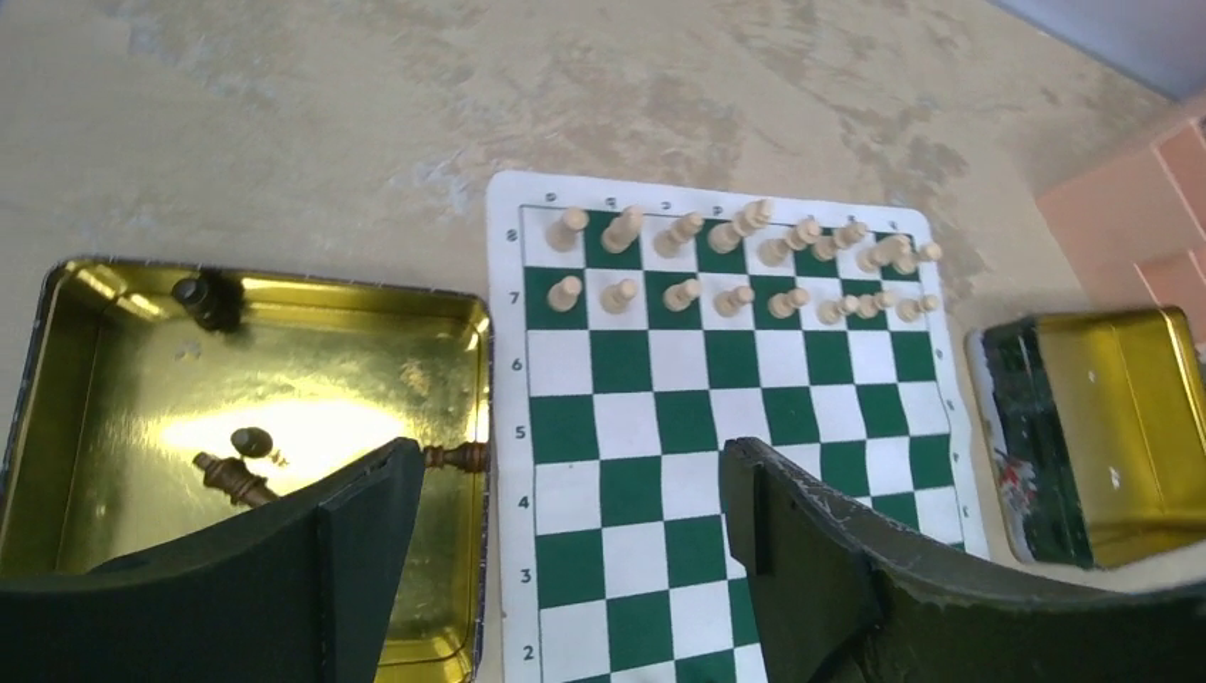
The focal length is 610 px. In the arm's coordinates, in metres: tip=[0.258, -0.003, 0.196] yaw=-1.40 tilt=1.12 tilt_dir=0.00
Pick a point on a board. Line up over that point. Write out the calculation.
Board: pixel (630, 387)
Going straight down, the gripper lands at: (485, 479)
Offset right in the picture: about 0.085 m
Offset up in the picture: about 0.055 m
Picture right, in the arm's axes = (cos(yaw), sin(yaw)) = (cos(-1.40), sin(-1.40)) = (0.170, -0.985)
Picture up, in the arm's axes = (-sin(yaw), cos(yaw)) = (0.985, 0.170)
Move = offset right * picture right + offset up * picture up = 0.085 * (0.170, -0.985) + 0.055 * (0.985, 0.170) = (0.069, -0.074) m
Goal = tip + move = (0.258, -0.003) + (0.069, -0.074) = (0.327, -0.077) m
Distance to move = sqrt(0.069^2 + (-0.074)^2) = 0.101 m
Lined up before the move (within 0.02 m)? 0.101 >= 0.02, so no
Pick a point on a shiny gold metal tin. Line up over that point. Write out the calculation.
Shiny gold metal tin: pixel (349, 366)
Going straight down, the gripper lands at: (485, 479)
Offset right in the picture: about -0.067 m
Offset up in the picture: about 0.055 m
Picture right, in the arm's axes = (cos(yaw), sin(yaw)) = (cos(-1.40), sin(-1.40)) = (0.170, -0.985)
Picture up, in the arm's axes = (-sin(yaw), cos(yaw)) = (0.985, 0.170)
Move = offset right * picture right + offset up * picture up = -0.067 * (0.170, -0.985) + 0.055 * (0.985, 0.170) = (0.043, 0.075) m
Goal = tip + move = (0.258, -0.003) + (0.043, 0.075) = (0.301, 0.072) m
Distance to move = sqrt(0.043^2 + 0.075^2) = 0.086 m
Lined up before the move (within 0.02 m)? 0.086 >= 0.02, so no
